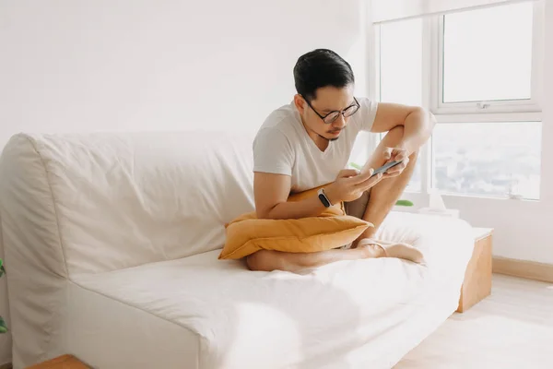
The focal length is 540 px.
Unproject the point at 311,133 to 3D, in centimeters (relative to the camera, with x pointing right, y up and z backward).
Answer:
(13, 19, -199)

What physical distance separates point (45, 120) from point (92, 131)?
0.20 m

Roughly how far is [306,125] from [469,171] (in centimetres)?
181

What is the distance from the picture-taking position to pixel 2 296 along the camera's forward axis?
193 centimetres

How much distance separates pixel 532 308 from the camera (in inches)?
102

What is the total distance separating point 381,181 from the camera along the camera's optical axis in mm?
2146

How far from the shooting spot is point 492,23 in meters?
3.24

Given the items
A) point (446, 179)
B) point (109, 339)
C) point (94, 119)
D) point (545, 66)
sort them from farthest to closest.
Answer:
point (446, 179) → point (545, 66) → point (94, 119) → point (109, 339)

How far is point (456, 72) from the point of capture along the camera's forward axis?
3.44m

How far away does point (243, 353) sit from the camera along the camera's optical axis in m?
1.27

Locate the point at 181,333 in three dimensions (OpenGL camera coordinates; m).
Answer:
(-0.22, -0.35, -1.26)

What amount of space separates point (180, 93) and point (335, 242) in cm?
111

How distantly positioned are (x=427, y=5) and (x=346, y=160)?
1.87 metres

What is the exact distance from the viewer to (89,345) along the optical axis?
1541 millimetres

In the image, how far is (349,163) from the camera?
134 inches

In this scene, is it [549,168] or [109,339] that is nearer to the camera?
[109,339]

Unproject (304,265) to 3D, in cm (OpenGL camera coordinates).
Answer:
(9, -27, -180)

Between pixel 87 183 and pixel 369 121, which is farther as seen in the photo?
pixel 369 121

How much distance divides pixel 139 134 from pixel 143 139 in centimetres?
4

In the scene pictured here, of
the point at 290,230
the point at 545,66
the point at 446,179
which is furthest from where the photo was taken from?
the point at 446,179

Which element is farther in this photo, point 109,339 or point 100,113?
point 100,113

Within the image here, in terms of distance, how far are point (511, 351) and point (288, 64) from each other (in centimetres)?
186

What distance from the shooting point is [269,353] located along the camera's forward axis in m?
1.33
